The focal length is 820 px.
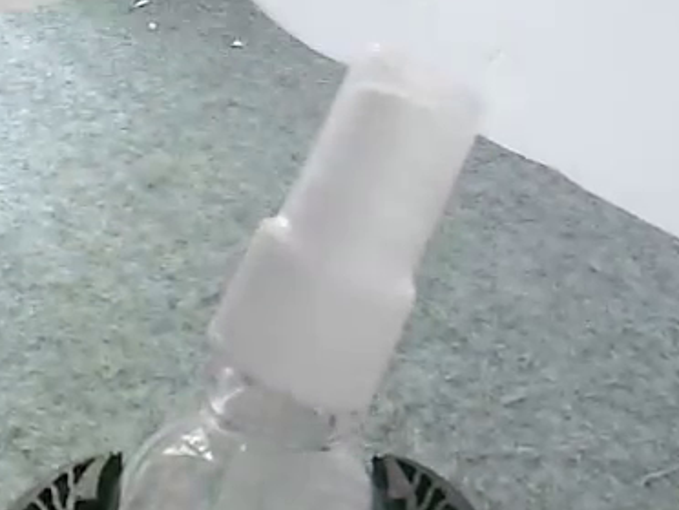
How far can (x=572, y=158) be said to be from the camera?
19.43 inches

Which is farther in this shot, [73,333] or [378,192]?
[73,333]

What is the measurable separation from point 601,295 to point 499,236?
0.055 m

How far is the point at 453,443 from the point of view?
301 millimetres

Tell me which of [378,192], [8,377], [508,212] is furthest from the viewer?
[508,212]

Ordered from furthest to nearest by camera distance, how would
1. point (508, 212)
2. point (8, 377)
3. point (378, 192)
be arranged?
point (508, 212) > point (8, 377) > point (378, 192)

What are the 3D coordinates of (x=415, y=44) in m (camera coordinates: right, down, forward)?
(0.047, -0.133, 0.537)

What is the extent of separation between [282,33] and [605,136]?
216 mm

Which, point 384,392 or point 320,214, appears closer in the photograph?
point 320,214

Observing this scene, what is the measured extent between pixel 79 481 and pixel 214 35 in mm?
459

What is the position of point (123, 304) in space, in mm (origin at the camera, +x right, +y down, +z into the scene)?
(-88, 20, 330)

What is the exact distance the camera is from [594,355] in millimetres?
355

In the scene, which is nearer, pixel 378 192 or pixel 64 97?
pixel 378 192

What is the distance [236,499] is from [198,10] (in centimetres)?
49.7

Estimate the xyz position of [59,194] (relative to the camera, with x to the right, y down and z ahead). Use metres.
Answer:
(-0.132, -0.028, 0.381)

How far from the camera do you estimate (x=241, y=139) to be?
0.439 metres

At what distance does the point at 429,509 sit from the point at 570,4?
0.411m

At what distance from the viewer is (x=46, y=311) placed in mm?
321

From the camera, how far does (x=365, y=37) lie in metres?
0.561

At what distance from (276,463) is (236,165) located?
318 mm

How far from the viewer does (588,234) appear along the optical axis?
0.428 meters

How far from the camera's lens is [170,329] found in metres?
0.323

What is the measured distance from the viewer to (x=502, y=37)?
500 millimetres
